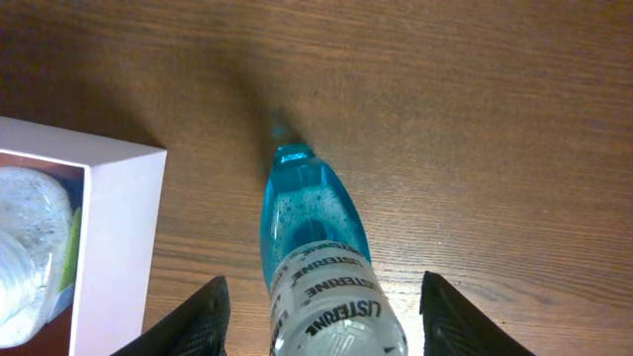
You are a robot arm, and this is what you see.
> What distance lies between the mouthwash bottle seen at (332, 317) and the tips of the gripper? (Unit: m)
around 0.028 m
